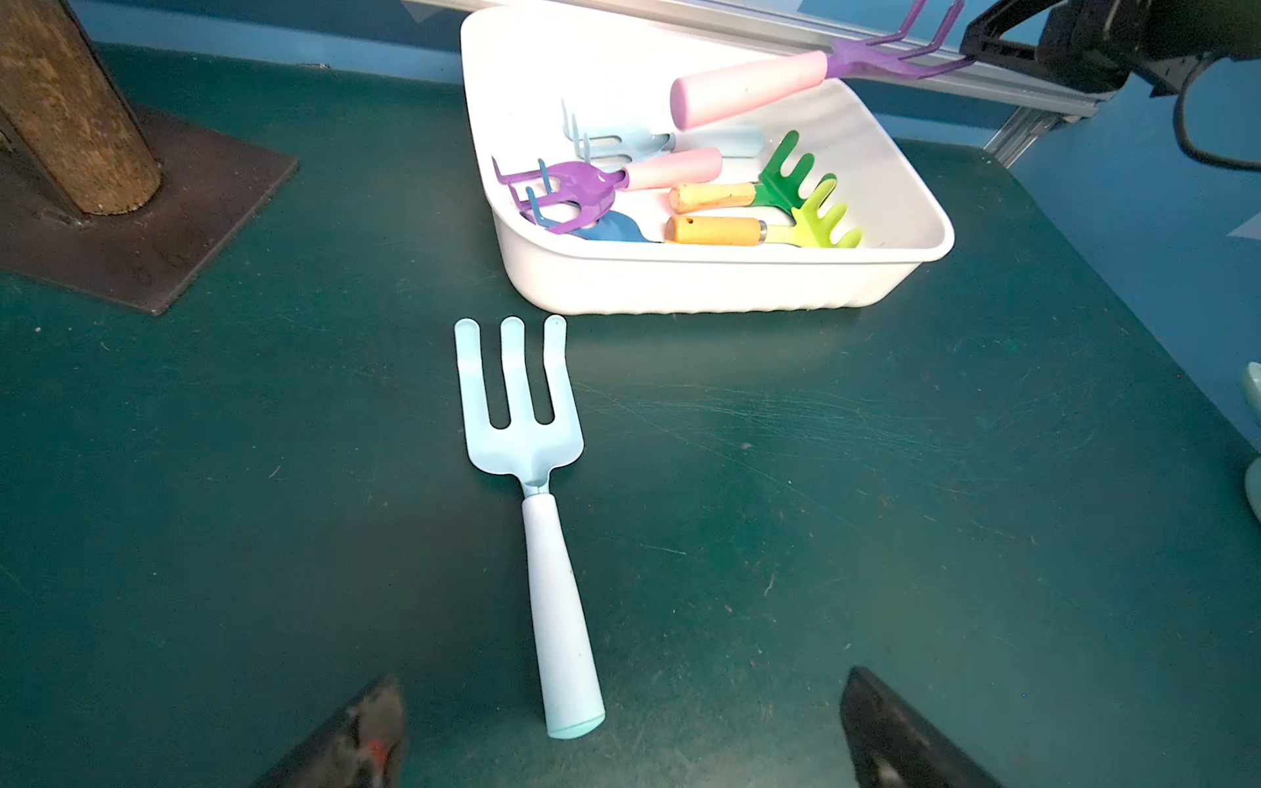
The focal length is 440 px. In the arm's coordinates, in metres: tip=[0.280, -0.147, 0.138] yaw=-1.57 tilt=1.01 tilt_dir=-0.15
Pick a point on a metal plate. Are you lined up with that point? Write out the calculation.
Metal plate: pixel (133, 258)
Spot straight below the gripper: (565, 679)
Gap right in the image ≈ -0.249 m
Gap up in the image ≈ 0.190 m
Image right, in the arm's axes = (cos(yaw), sin(yaw)) = (cos(-1.57), sin(-1.57)) = (0.001, -1.000)
Image up, in the arm's axes = (-sin(yaw), cos(yaw)) = (1.000, 0.001)
Move = gap right × image right + gap up × image up = -0.249 × (0.001, -1.000) + 0.190 × (1.000, 0.001) = (0.190, 0.249) m
Goal = tip + move = (0.280, -0.147) + (0.190, 0.249) = (0.470, 0.102) m
Length of the move = √(0.190² + 0.249²) = 0.313 m
Lined up (within 0.02 m)? 0.313 ≥ 0.02, so no
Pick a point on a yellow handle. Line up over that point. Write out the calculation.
Yellow handle: pixel (693, 195)
Spot straight below the gripper: (565, 679)
Gap right in the image ≈ 0.081 m
Gap up in the image ≈ 0.317 m
Image right, in the arm's axes = (cos(yaw), sin(yaw)) = (cos(-1.57), sin(-1.57)) = (0.001, -1.000)
Image up, in the arm's axes = (-sin(yaw), cos(yaw)) = (1.000, 0.001)
Move = gap right × image right + gap up × image up = 0.081 × (0.001, -1.000) + 0.317 × (1.000, 0.001) = (0.317, -0.081) m
Goal = tip + move = (0.280, -0.147) + (0.317, -0.081) = (0.597, -0.228) m
Length of the move = √(0.317² + (-0.081)²) = 0.327 m
Lined up to begin with (within 0.02 m)? 0.327 ≥ 0.02, so no
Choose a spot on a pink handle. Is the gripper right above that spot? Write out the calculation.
Pink handle: pixel (729, 91)
Spot straight below the gripper: (565, 679)
Gap right in the image ≈ 0.087 m
Gap up in the image ≈ 0.345 m
Image right, in the arm's axes = (cos(yaw), sin(yaw)) = (cos(-1.57), sin(-1.57)) = (0.001, -1.000)
Image up, in the arm's axes = (-sin(yaw), cos(yaw)) = (1.000, 0.001)
Move = gap right × image right + gap up × image up = 0.087 × (0.001, -1.000) + 0.345 × (1.000, 0.001) = (0.345, -0.087) m
Goal = tip + move = (0.280, -0.147) + (0.345, -0.087) = (0.625, -0.234) m
Length of the move = √(0.345² + (-0.087)²) = 0.356 m
Lined up (within 0.02 m)? 0.356 ≥ 0.02, so no
